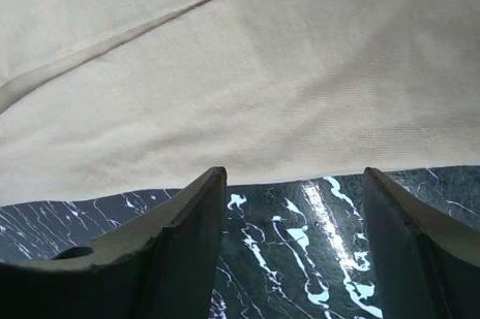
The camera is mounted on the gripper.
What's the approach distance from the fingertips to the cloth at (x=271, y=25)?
approx. 2.6 inches
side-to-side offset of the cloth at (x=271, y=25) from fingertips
0.4 inches left
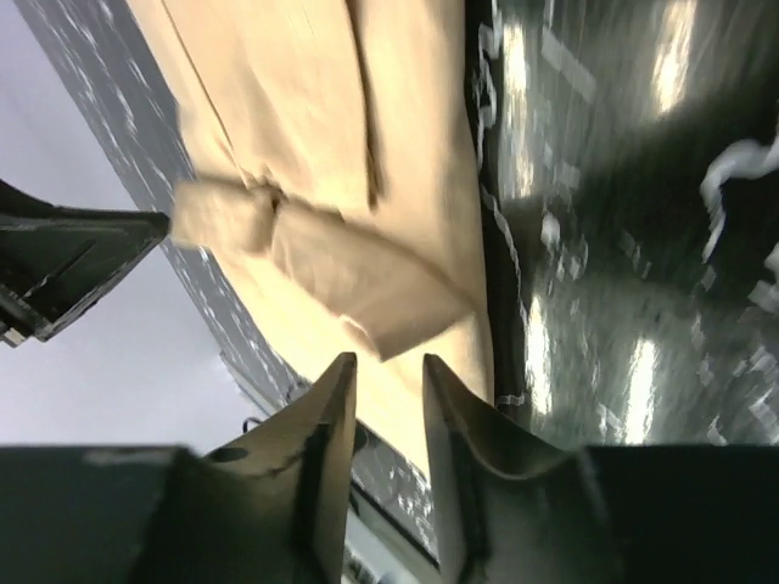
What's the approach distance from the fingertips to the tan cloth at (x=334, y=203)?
approx. 2.8 inches
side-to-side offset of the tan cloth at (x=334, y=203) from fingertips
0.9 inches left
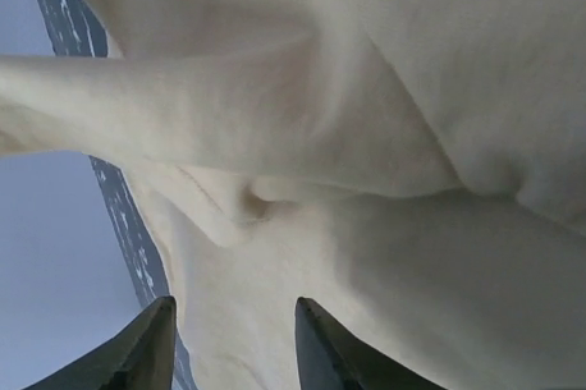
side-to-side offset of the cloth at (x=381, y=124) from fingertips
1.2 inches right
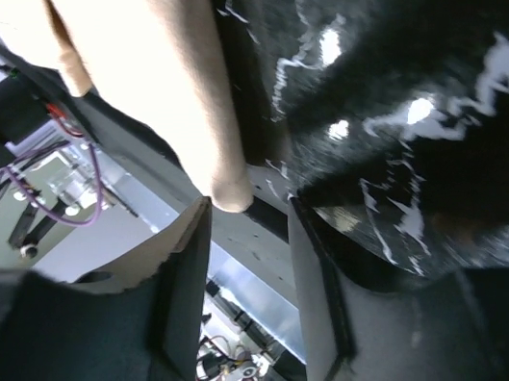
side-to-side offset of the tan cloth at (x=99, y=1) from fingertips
1.8 inches left
